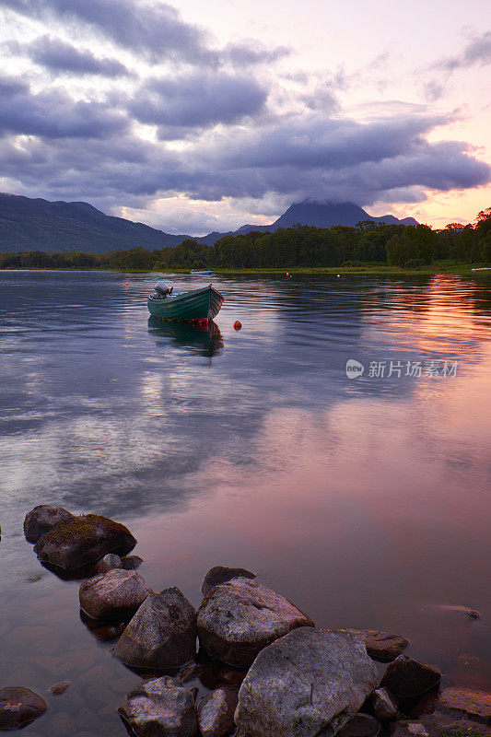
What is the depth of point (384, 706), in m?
5.86
